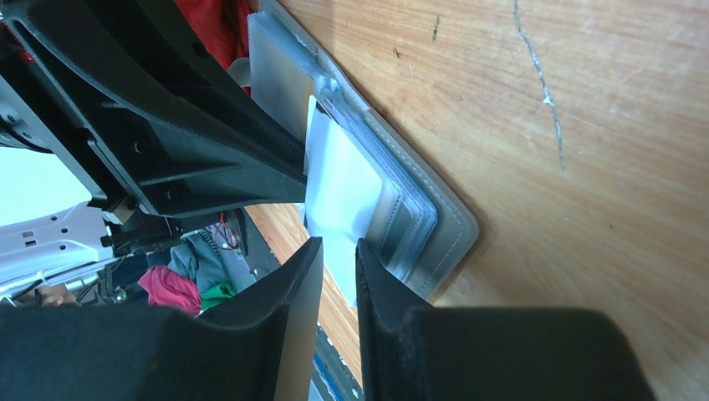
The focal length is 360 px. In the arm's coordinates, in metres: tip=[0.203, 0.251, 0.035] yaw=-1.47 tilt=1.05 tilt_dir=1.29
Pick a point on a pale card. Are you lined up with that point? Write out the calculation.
Pale card: at (343, 188)
Where the gripper would land if lowered straight down: (380, 229)
Offset right in the picture ≈ -0.008 m
Offset up in the picture ≈ 0.021 m
Picture right, in the arm's axes = (cos(yaw), sin(yaw)) = (cos(-1.47), sin(-1.47)) = (0.101, -0.995)
Picture up, in the arm's axes = (-sin(yaw), cos(yaw)) = (0.995, 0.101)
Move = offset right · picture right + offset up · picture up = -0.008 · (0.101, -0.995) + 0.021 · (0.995, 0.101) = (0.020, 0.010) m
Target = tip + move = (0.203, 0.251) + (0.020, 0.010) = (0.223, 0.261) m
Length of the move = √(0.020² + 0.010²) = 0.022 m
Lined up (within 0.02 m)? 0.022 ≥ 0.02, so no
